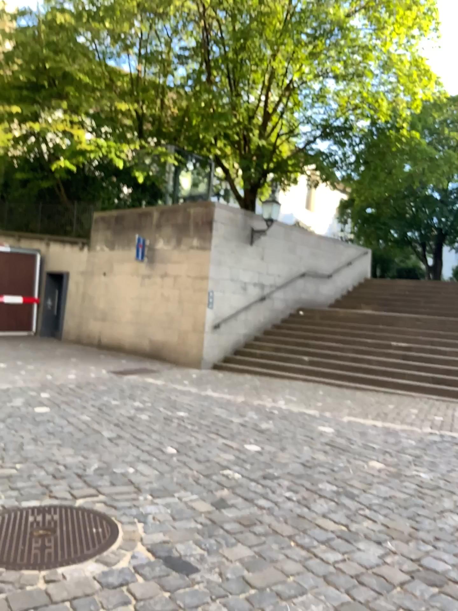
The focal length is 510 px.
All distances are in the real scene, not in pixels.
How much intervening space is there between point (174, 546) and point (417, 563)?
1.29 metres

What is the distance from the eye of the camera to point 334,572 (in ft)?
8.40

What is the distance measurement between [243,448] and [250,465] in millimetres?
474

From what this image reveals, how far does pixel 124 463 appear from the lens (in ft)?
13.6

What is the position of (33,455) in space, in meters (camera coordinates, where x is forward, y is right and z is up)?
(4.18, -1.59, -1.28)

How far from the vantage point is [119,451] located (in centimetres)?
447

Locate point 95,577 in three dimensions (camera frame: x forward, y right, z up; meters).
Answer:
(2.31, -0.60, -1.25)

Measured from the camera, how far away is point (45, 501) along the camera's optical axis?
327cm

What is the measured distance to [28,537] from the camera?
2666 millimetres

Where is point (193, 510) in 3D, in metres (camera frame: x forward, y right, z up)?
(3.27, -0.22, -1.35)

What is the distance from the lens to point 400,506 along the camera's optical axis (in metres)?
3.53

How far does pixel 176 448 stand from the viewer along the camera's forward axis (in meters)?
4.66

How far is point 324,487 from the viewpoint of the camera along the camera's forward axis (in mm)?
3826

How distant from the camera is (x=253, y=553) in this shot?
271 cm
